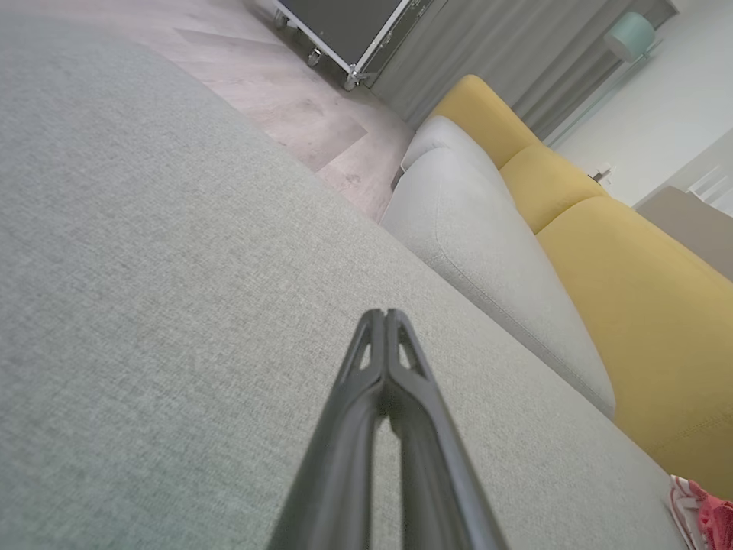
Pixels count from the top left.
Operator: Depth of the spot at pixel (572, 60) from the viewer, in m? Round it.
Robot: Approx. 3.05 metres.
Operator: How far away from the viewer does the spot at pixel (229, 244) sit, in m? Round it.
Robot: Approx. 0.22 metres.
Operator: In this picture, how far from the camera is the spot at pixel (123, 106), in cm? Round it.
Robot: Approx. 25 centimetres.
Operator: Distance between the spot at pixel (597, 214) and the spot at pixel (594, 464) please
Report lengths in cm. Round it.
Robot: Approx. 130 centimetres.
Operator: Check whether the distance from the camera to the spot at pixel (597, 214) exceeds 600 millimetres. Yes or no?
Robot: Yes.
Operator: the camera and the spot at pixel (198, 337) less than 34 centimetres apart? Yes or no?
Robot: Yes.
